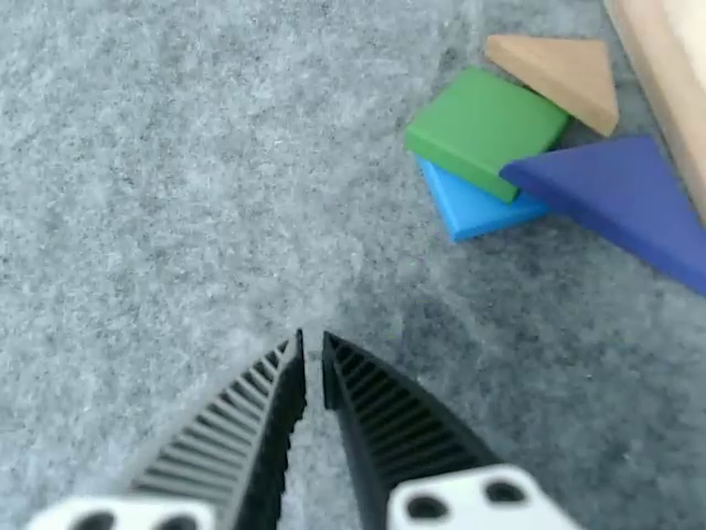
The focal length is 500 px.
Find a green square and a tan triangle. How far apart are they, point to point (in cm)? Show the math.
Green square: pixel (485, 131), depth ~ 13.5 cm
Tan triangle: pixel (563, 72), depth ~ 13.6 cm
Gap in the image plane ~ 2.6 cm
Depth gap = 13.6 - 13.5 = 0.1 cm
Straight-line distance = sqrt(gap in the image plane**2 + depth gap**2) = sqrt(2.6**2 + 0.1**2) = 2.6 cm
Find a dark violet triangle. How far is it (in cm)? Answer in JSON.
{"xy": [618, 193], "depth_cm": 12.0}
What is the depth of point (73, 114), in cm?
17.1
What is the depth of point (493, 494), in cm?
7.4
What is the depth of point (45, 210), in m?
0.165
